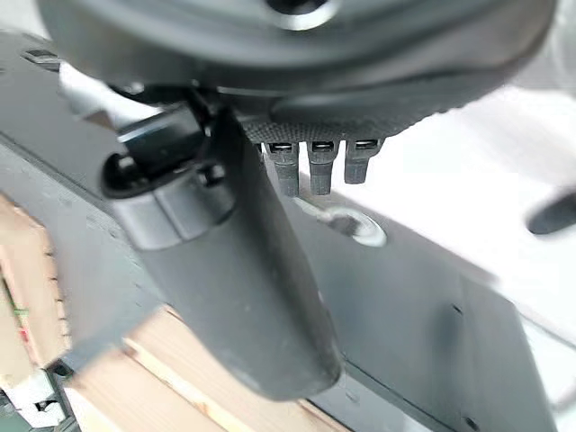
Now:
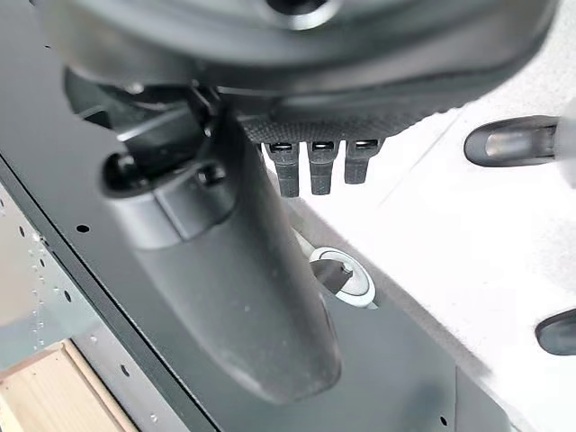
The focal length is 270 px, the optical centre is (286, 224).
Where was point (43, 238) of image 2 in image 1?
hidden
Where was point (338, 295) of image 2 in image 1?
[352, 237]
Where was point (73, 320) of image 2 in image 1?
hidden
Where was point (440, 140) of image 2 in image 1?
hidden
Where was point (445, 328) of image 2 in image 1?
[448, 249]
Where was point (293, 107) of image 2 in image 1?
on the gripper
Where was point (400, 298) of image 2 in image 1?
[407, 234]
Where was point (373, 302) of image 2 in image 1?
[383, 241]
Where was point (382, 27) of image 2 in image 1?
on the gripper
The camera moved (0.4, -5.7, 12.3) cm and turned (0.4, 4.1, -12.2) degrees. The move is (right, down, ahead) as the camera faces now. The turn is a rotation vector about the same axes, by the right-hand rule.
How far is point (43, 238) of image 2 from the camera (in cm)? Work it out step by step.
Same point in image 1: hidden, so can't triangulate
Estimated depth: about 27.1 cm
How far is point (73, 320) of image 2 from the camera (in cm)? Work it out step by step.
Same point in image 1: hidden, so can't triangulate
Estimated depth: about 27.0 cm
